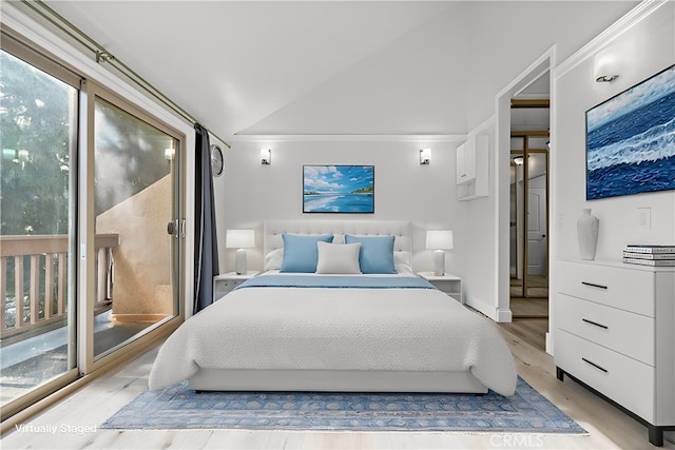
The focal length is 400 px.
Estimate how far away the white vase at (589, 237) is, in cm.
258.2
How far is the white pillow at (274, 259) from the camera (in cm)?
478.9
